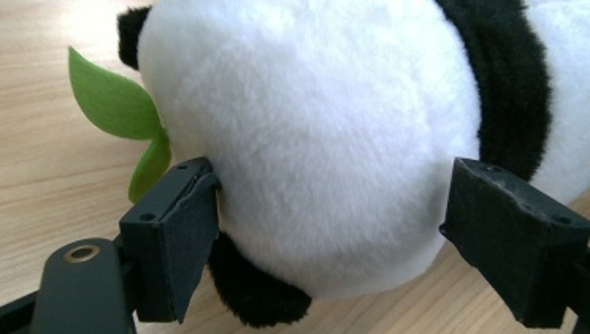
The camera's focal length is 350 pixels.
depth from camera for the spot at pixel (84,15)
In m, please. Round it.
~0.22 m
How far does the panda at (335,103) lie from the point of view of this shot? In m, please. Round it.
~0.11 m
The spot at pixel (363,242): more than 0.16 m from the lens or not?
No
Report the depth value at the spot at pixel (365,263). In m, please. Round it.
~0.12 m
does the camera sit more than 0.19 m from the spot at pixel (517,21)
No
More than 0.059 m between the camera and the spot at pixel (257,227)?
Yes
